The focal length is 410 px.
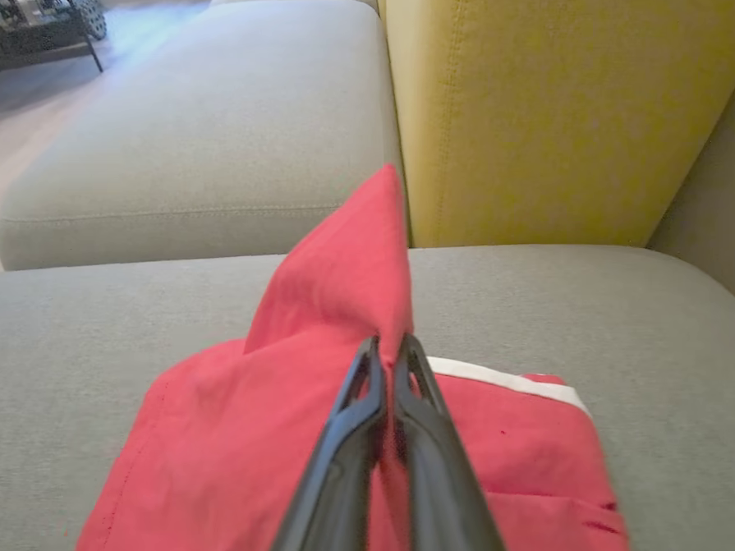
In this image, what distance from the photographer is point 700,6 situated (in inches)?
12.62

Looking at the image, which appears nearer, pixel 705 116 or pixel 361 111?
pixel 705 116

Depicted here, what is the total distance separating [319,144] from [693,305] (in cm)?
48.0

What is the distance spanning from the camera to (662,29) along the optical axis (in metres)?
0.333

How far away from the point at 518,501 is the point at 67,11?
308.1cm

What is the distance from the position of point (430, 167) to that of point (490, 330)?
220 mm

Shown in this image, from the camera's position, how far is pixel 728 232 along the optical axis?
414mm

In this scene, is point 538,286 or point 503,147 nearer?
point 538,286

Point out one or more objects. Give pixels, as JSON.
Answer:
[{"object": "garment", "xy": [342, 288]}]

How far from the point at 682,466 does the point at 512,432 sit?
11.5cm

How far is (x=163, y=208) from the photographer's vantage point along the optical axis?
515 mm

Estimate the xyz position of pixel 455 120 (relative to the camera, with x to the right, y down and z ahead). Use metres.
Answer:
(0.087, -0.153, 0.412)

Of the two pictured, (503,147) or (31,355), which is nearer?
(31,355)

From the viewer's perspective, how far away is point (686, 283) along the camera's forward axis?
36.2cm

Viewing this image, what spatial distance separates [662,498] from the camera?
21.0cm

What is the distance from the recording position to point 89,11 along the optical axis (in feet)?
7.414

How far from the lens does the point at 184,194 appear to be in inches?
20.58

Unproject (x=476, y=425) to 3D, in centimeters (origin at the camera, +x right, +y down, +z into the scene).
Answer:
(6.1, 8.3, 21.7)
